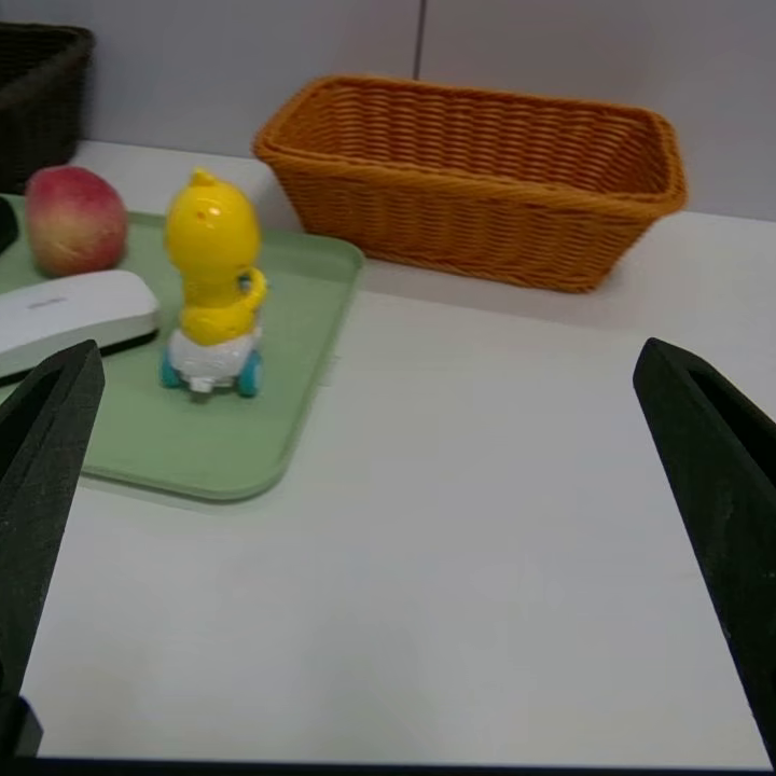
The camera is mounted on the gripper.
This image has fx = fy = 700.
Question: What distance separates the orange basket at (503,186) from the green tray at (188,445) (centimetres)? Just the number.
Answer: 25.4

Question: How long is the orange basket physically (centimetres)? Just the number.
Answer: 26.6

